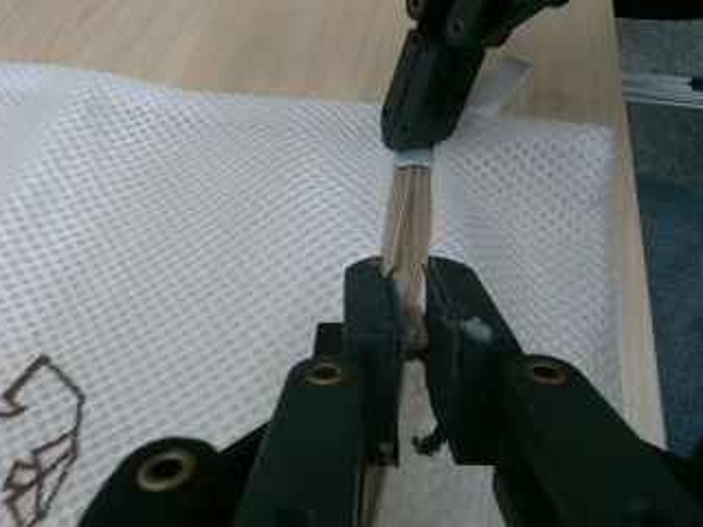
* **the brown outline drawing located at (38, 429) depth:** 13.8 centimeters.
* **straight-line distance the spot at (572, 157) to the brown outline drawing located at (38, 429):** 19.0 centimeters.
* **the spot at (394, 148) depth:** 17.5 centimeters.
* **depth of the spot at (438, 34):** 14.9 centimeters.
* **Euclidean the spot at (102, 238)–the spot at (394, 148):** 10.9 centimeters.
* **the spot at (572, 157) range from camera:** 16.6 centimeters.
